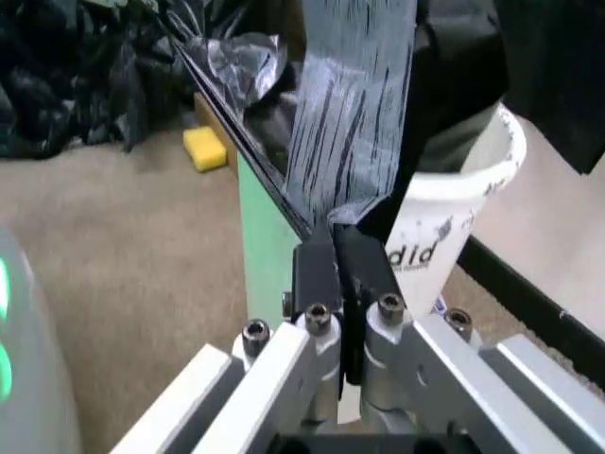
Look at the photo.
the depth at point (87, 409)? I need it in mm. Roughly 352 millimetres
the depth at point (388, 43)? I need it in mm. Roughly 128 millimetres
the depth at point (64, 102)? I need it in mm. Roughly 699 millimetres
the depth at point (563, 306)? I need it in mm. Roughly 452 millimetres
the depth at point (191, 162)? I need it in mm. Roughly 690 millimetres
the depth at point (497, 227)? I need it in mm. Roughly 504 millimetres
